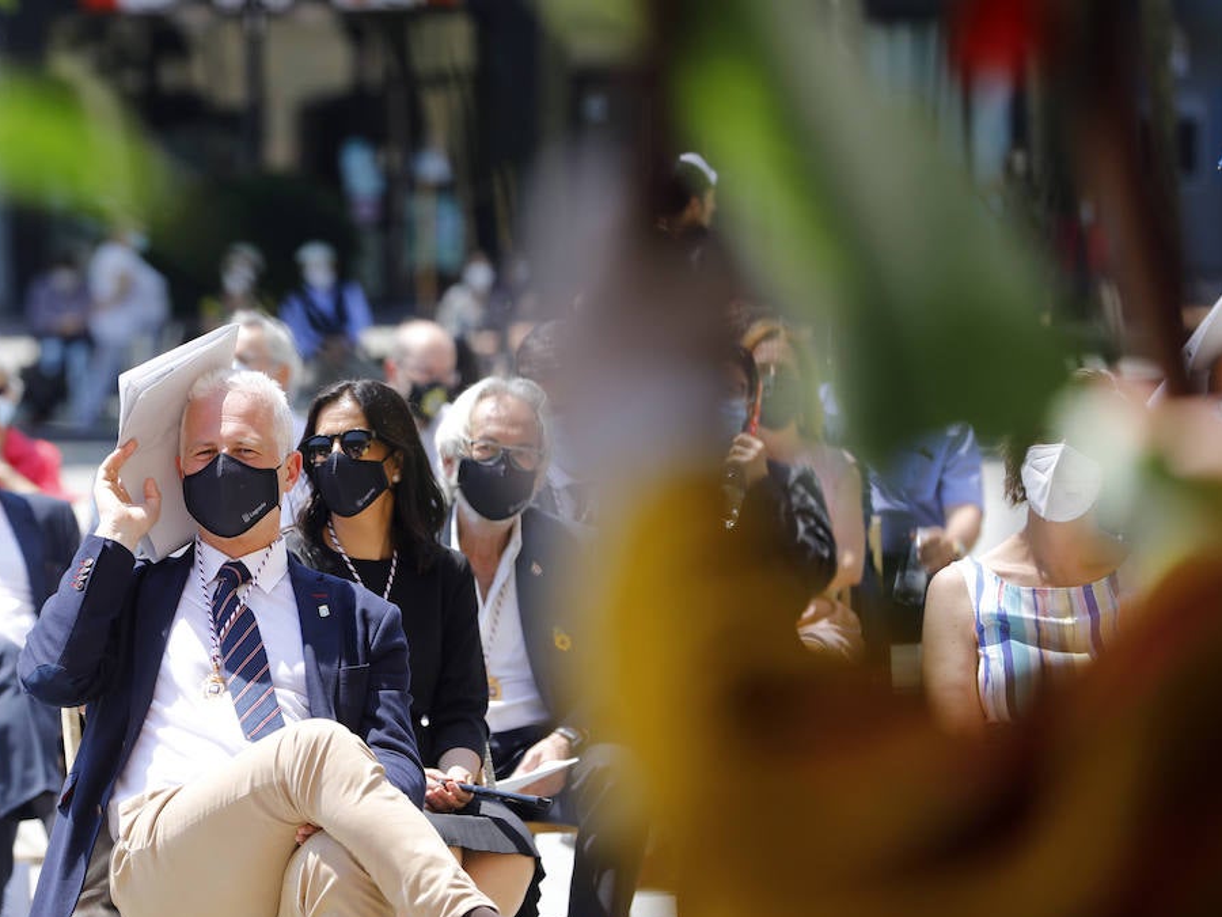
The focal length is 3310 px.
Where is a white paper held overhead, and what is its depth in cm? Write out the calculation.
Pixel: (163, 429)
Opposite edges: (143, 556), (179, 345)
Span in the image = √((179 - 143)² + (556 - 345)²) = 214 px
Real span ≈ 31.7 cm
Depth = focal length × real span / span in the image = 3310 × 31.7 / 214 = 490.3 cm
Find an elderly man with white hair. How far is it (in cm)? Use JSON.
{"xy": [257, 745], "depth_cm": 472.8}
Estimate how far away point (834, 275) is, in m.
2.31
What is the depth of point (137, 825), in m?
4.80
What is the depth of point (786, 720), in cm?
238.4
